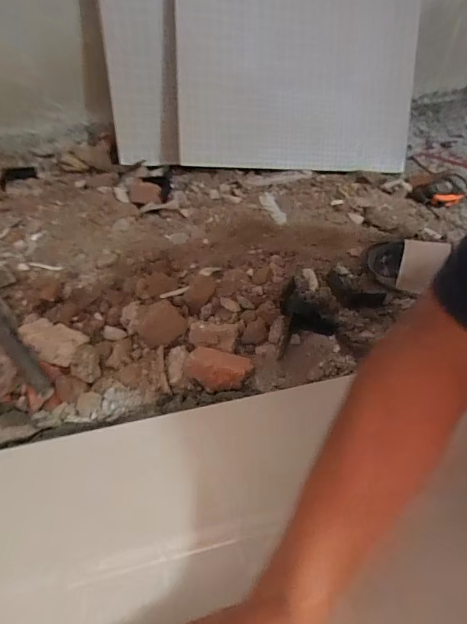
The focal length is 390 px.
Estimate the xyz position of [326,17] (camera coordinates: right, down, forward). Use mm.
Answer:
(209, -664, 888)

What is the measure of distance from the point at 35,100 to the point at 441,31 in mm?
1114

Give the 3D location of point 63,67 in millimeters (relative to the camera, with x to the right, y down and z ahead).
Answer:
(-440, -632, 1018)

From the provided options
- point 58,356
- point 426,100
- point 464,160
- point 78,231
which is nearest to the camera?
point 58,356

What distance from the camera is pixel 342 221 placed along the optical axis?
815 mm

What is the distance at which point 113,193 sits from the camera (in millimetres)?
871

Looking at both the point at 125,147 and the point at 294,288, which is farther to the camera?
the point at 125,147

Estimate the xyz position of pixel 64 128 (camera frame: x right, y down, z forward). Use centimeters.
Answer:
(-46.7, -50.4, 108.4)

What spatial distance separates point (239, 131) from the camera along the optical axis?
2.966 feet

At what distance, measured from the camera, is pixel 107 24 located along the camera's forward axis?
828 mm

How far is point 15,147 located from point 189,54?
545 millimetres

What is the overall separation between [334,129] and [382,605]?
938 millimetres

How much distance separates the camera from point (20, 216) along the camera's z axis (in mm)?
796

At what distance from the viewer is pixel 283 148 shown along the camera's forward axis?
943mm

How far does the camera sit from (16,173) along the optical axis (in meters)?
0.916

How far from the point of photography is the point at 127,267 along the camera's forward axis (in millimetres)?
697

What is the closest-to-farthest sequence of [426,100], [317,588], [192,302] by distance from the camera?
[317,588] < [192,302] < [426,100]

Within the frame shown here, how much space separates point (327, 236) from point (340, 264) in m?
0.081

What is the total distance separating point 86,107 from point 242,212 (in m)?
0.604

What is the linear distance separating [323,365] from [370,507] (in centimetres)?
30.6

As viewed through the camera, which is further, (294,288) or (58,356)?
(294,288)

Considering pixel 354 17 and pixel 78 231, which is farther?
pixel 354 17

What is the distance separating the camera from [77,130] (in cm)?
109.5
